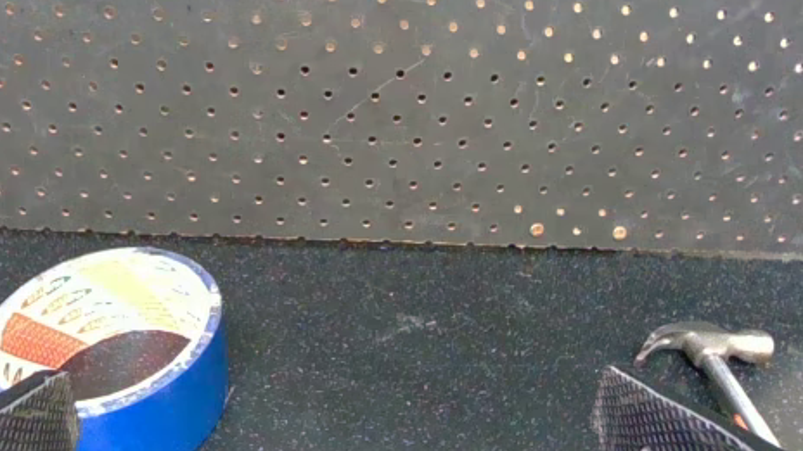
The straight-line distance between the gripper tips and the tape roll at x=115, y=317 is 201 mm.
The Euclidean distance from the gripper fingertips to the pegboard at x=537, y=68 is 252 mm.
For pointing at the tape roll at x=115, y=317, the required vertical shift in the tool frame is down.
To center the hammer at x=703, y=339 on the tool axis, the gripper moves 175 mm to the right and 113 mm down.
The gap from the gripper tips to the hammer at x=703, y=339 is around 250 mm.
